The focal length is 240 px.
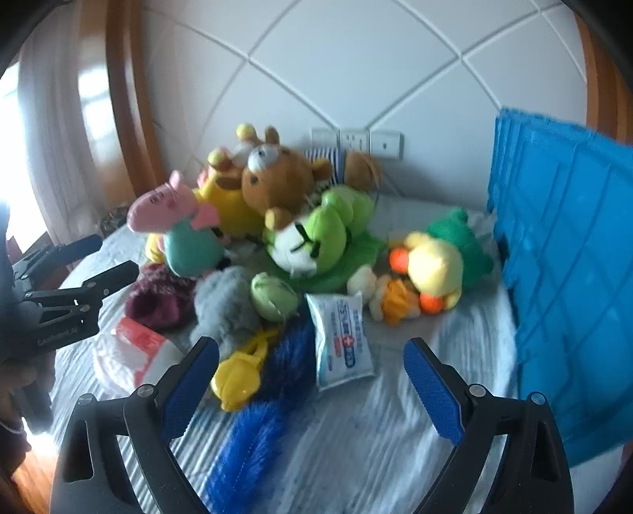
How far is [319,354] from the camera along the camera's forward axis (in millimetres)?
262

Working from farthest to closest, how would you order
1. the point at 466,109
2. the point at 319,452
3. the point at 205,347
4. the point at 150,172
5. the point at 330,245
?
the point at 150,172 → the point at 466,109 → the point at 330,245 → the point at 319,452 → the point at 205,347

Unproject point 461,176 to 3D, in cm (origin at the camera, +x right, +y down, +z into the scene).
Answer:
(43.4, -26.9, 57.1)

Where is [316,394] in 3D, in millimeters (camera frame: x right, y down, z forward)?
(6, 143, 255)

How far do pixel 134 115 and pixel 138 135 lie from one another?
0.090m

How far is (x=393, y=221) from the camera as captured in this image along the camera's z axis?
53.1 centimetres

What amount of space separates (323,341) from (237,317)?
0.341 feet

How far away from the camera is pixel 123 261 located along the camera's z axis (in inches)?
19.92

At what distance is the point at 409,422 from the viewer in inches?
8.51

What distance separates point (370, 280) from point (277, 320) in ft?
0.456

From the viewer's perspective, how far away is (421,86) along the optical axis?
0.453 metres

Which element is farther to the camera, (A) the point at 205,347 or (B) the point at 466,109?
(B) the point at 466,109

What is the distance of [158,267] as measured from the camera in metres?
0.432

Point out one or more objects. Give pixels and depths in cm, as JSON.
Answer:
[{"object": "brown bear", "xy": [273, 182], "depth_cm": 33.4}, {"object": "green-and-white frog", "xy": [317, 237], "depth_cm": 32.1}, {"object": "pale striped cloth", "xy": [396, 427], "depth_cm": 21.4}, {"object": "pink tissue pack", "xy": [135, 348], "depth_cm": 23.9}]

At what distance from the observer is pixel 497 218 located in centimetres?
33.5

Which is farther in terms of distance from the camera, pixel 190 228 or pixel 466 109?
pixel 466 109

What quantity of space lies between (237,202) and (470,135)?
2.045 ft

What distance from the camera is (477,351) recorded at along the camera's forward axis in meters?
0.268
